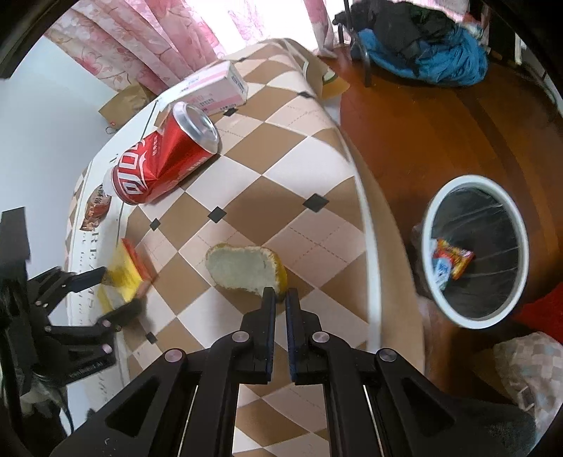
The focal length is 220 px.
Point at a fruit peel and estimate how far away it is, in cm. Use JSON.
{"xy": [243, 266], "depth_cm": 13.5}
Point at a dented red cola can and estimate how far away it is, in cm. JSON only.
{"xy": [165, 154], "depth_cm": 15.2}
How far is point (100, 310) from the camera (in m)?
0.203
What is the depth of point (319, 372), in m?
0.062
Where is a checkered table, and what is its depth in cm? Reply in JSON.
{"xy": [281, 148], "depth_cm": 16.9}
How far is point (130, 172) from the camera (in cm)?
15.6
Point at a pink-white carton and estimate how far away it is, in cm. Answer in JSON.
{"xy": [214, 88], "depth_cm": 16.7}
